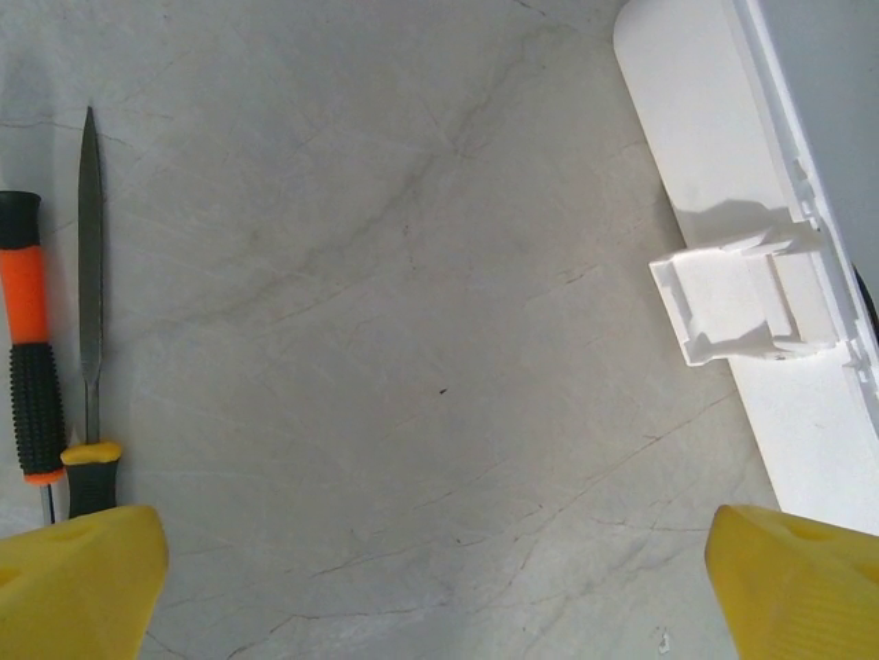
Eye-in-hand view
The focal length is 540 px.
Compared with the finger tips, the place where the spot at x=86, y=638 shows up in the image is lower.
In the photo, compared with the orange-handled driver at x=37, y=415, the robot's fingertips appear lower.
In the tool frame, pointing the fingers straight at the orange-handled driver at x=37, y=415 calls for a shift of 5.1 inches to the left and 1.1 inches down.
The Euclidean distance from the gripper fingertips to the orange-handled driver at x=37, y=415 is 6.0 inches.
